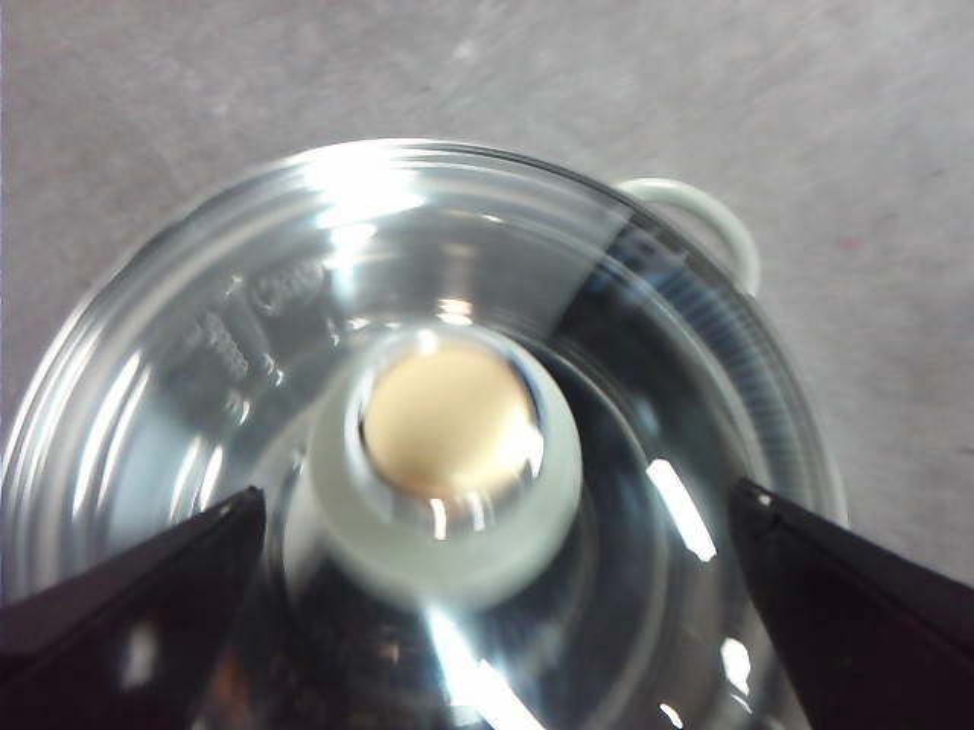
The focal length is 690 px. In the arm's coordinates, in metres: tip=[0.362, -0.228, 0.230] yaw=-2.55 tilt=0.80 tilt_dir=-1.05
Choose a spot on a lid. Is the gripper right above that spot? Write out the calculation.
Lid: at (413, 441)
Spot straight below the gripper: (485, 547)
Error right in the image ≈ -0.018 m
Error up in the image ≈ 0.020 m
Image right, in the arm's axes = (cos(yaw), sin(yaw)) = (cos(-2.55), sin(-2.55)) = (-0.830, -0.558)
Image up, in the arm's axes = (-sin(yaw), cos(yaw)) = (0.558, -0.830)
Move = error right × image right + error up × image up = -0.018 × (-0.830, -0.558) + 0.020 × (0.558, -0.830) = (0.026, -0.007) m
Target = tip + move = (0.362, -0.228) + (0.026, -0.007) = (0.388, -0.235) m
Length of the move = √(0.026² + (-0.007)²) = 0.027 m
Lined up (within 0.02 m)? 0.027 ≥ 0.02, so no
